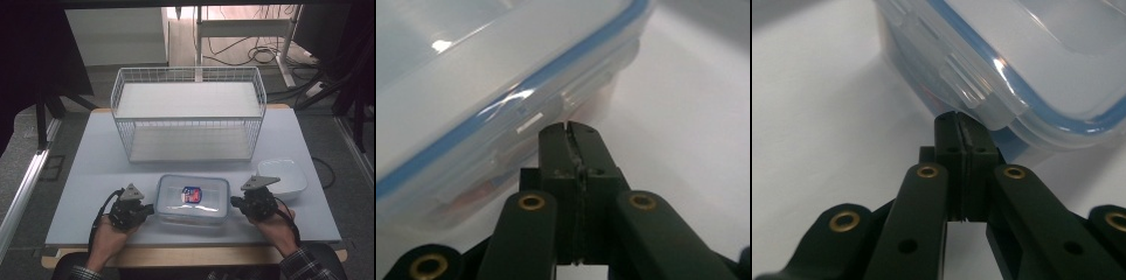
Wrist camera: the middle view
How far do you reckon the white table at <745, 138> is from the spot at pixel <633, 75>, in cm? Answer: Somewhere around 5.9cm.
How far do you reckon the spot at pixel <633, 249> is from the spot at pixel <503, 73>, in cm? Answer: Somewhere around 12.9cm.
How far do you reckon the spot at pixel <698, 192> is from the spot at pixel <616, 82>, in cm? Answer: Somewhere around 6.5cm.
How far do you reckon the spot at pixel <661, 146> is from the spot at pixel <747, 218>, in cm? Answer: Somewhere around 4.4cm.
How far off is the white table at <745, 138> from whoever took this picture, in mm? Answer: Roughly 155mm from the viewpoint.
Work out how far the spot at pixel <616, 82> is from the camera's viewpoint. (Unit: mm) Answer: Looks like 168mm.
